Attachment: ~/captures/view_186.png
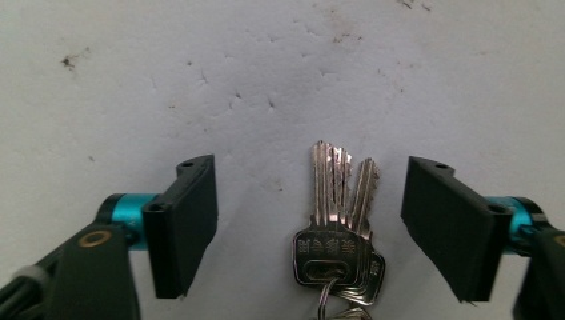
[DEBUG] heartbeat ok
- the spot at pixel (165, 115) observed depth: 118 mm.
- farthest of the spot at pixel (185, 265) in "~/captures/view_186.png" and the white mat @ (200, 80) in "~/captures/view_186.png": The white mat @ (200, 80) in "~/captures/view_186.png".
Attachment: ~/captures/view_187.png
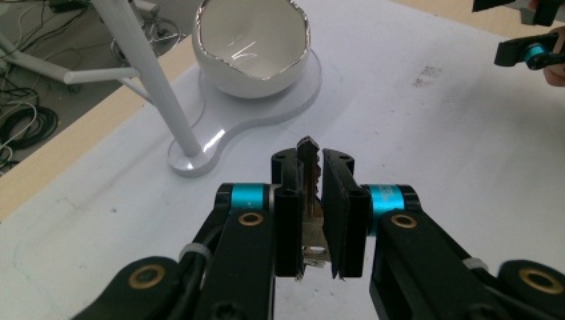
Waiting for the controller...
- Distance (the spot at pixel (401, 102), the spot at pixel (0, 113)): 1601 mm.
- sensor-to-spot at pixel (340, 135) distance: 348 mm.
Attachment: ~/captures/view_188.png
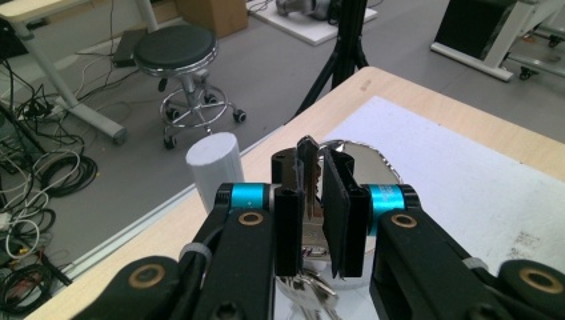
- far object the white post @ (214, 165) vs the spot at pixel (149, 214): The spot at pixel (149, 214).
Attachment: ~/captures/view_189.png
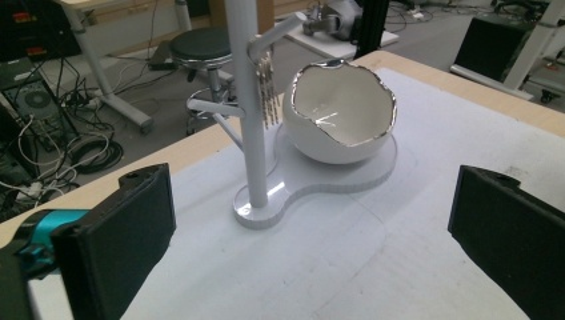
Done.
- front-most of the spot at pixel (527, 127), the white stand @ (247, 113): The white stand @ (247, 113).
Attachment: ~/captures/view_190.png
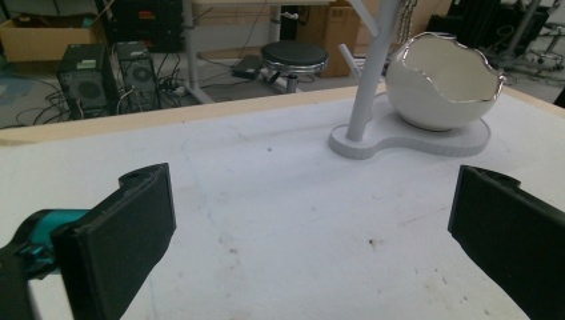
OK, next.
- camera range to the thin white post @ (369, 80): 305 mm.
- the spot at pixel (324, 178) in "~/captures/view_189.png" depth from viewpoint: 348 mm.
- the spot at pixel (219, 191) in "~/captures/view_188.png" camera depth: 90 mm.
